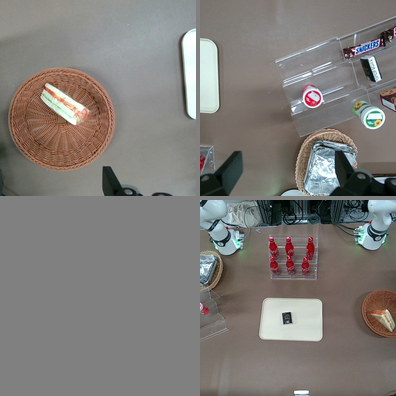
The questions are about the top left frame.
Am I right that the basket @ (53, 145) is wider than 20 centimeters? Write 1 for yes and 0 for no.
1
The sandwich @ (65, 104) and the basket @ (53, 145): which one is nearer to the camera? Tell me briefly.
Checking the sandwich @ (65, 104) against the basket @ (53, 145), the one with less depth is the sandwich.
